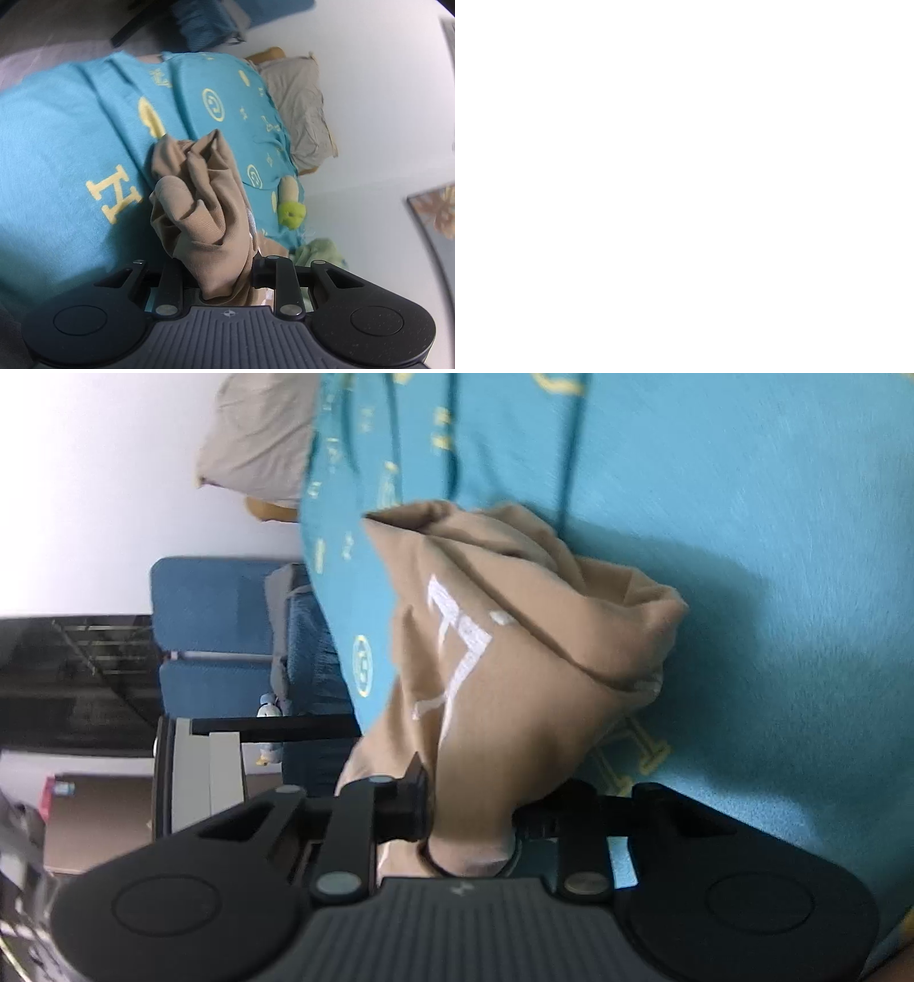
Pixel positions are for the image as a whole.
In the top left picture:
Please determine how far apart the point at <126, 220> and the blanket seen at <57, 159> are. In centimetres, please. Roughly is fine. About 8 cm
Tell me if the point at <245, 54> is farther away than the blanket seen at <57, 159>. Yep
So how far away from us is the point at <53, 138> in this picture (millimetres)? About 118 mm
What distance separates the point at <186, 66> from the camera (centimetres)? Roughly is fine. About 35 cm
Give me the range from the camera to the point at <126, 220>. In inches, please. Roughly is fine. About 7 in
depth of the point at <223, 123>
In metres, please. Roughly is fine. About 0.43 m
